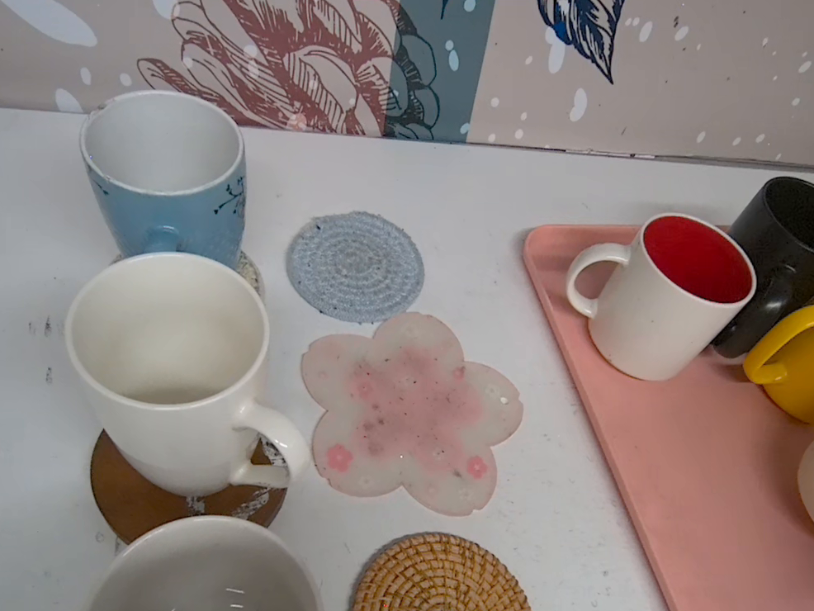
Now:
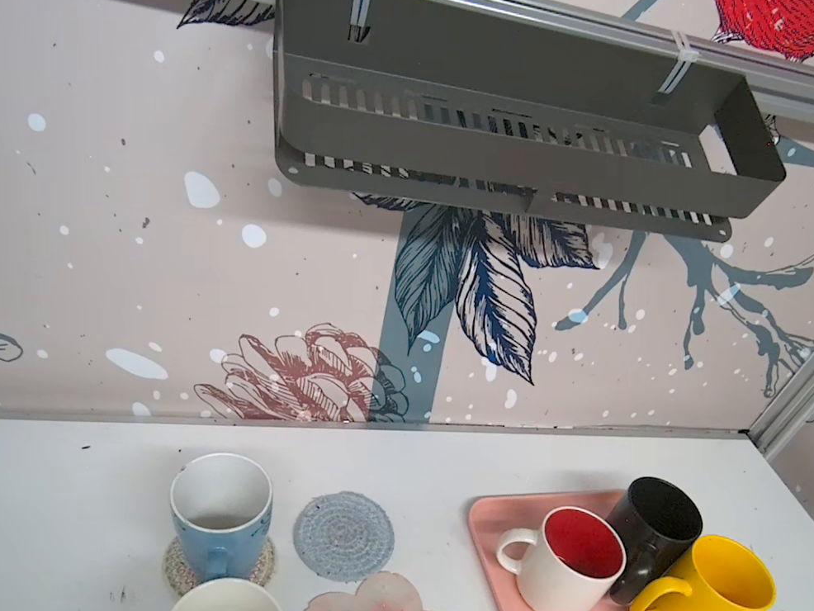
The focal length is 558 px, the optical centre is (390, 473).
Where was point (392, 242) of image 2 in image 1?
out of view
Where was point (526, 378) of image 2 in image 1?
[603, 70]
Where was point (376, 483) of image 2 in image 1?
[398, 206]
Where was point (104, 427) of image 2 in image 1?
[14, 116]
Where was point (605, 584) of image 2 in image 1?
[723, 317]
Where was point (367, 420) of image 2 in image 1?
[383, 134]
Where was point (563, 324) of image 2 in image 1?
out of view
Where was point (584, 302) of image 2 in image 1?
out of view
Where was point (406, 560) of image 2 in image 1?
[440, 299]
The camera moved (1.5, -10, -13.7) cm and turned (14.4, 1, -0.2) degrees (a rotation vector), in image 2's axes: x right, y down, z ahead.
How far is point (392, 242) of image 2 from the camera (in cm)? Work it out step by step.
Same point in image 1: out of view, so can't triangulate
Estimated depth ≈ 60.1 cm
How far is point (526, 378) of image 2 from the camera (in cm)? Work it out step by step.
Same point in image 1: (603, 70)
Lens distortion: small, but non-square pixels can throw off triangulation
Estimated depth ≈ 76.3 cm
